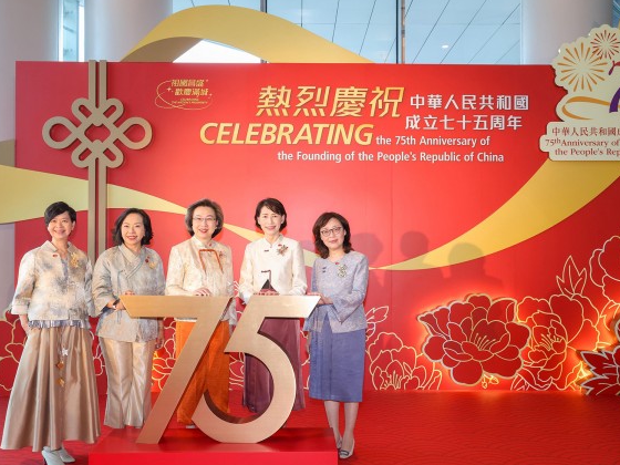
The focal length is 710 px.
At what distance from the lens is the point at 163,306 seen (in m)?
3.30

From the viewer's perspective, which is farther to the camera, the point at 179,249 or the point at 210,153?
the point at 210,153

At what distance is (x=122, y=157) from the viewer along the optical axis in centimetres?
554

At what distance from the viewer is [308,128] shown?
18.4 ft

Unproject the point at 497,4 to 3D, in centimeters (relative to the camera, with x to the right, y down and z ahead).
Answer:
(245, -297, 926)

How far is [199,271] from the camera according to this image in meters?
3.99

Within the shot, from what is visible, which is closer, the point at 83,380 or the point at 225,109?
the point at 83,380

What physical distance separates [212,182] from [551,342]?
295 cm

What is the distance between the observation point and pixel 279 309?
3295 millimetres

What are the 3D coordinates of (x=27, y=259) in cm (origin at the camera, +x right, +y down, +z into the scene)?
(-144, 14, 362)

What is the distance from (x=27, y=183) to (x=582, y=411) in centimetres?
446

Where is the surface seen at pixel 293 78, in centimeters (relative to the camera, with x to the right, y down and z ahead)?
(-13, -122, 561)

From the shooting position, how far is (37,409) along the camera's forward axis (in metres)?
3.51

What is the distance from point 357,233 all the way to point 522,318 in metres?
1.46

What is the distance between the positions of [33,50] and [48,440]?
4.13 m

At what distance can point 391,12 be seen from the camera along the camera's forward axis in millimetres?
8673

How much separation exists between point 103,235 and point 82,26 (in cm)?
482

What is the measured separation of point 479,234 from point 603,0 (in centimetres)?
295

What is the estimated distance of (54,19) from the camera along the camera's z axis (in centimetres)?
674

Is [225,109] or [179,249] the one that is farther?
[225,109]

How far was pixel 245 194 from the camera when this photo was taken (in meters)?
5.61
